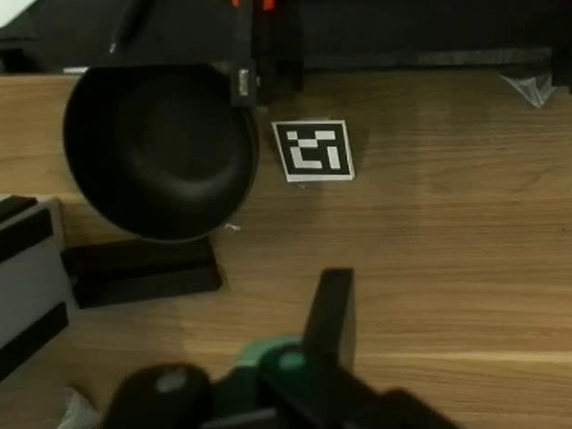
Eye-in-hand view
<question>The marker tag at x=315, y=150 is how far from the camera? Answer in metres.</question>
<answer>0.625</answer>
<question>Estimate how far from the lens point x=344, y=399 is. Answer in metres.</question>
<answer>0.101</answer>
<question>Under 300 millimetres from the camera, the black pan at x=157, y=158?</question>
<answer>No.</answer>
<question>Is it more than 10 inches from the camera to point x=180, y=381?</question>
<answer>No.</answer>
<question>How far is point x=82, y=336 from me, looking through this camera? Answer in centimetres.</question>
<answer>79.1</answer>
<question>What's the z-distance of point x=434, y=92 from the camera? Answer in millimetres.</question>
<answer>592</answer>
